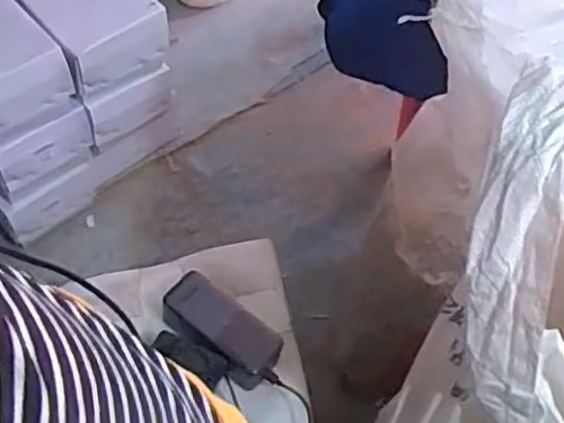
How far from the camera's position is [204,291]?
2.387 ft

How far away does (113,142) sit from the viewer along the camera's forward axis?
968 mm

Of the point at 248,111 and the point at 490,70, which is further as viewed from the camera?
the point at 248,111

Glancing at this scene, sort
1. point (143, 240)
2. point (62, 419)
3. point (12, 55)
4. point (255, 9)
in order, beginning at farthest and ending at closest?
point (255, 9), point (143, 240), point (12, 55), point (62, 419)

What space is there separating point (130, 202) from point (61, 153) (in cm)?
18.3

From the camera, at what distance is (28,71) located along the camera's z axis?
778 millimetres

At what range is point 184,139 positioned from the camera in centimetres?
110.9

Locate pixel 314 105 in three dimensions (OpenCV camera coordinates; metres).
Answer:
(0.054, -0.178, 1.164)

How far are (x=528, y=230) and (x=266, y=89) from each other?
81.9 centimetres

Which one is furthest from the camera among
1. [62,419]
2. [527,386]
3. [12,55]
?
[12,55]

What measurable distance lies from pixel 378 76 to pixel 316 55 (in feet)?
0.943

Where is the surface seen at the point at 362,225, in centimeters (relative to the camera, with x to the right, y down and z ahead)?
(12.0, 2.0, 103.7)

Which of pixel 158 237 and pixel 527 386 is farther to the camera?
pixel 158 237

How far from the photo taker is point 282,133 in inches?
44.61

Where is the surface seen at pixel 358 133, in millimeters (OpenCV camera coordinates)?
(123, -126, 1128)

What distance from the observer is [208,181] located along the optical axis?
107.6cm

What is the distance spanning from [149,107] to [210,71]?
26.6cm

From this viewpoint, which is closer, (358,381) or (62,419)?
(62,419)

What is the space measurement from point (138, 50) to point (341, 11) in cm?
28.5

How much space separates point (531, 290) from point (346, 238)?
2.029ft

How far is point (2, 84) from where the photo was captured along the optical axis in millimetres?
763

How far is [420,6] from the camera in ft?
3.003

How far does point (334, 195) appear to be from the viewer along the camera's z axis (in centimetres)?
106.7
